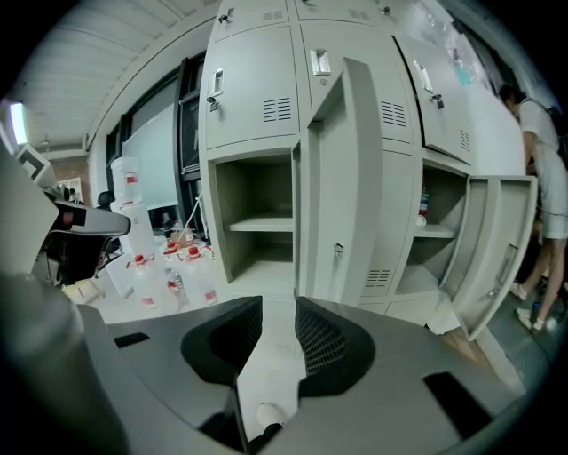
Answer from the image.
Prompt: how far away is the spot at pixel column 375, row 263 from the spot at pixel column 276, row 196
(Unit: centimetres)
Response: 58.1

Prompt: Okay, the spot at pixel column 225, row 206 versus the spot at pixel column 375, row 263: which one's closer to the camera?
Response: spot at pixel column 375, row 263

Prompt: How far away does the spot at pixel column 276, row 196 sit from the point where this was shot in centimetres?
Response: 74.3

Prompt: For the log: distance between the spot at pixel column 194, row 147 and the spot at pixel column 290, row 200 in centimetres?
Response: 132.0

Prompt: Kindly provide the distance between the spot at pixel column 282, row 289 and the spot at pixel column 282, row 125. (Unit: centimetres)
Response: 47.6

